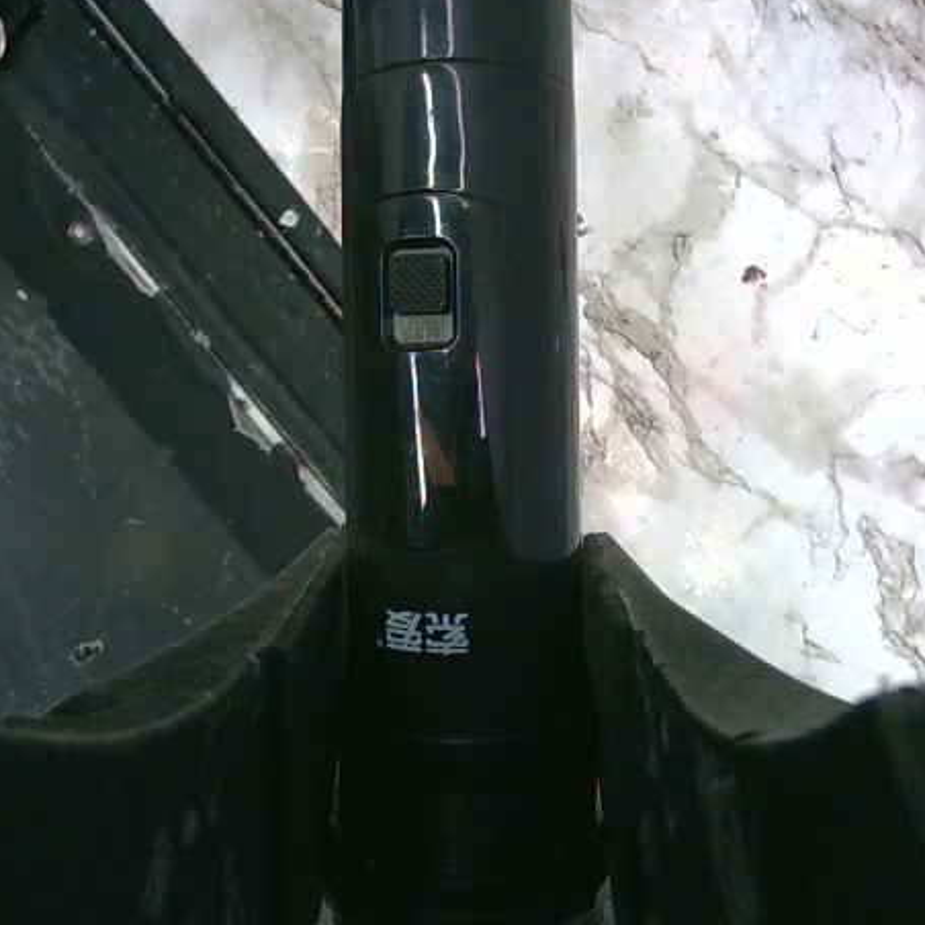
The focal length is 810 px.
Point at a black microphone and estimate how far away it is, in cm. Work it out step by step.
Location: (467, 772)
Endpoints: (348, 433), (578, 433)
Apparent size = 578 - 348 = 230 px
Real size ≈ 3.4 cm
Depth = focal length · real size / apparent size = 810 · 3.4 / 230 = 12.0 cm
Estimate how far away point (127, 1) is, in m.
0.375
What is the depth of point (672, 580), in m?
0.390
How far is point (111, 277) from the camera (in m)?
0.409
